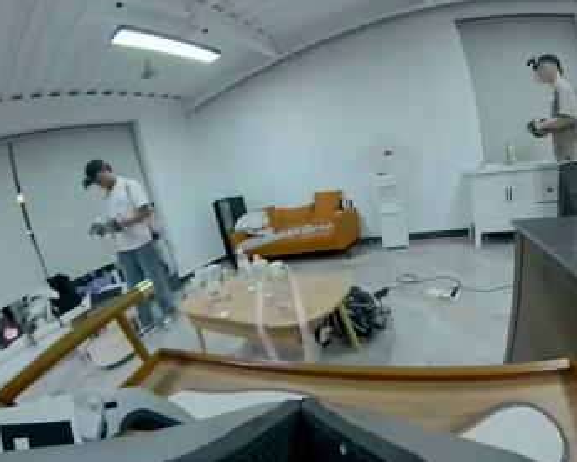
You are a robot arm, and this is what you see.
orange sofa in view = true
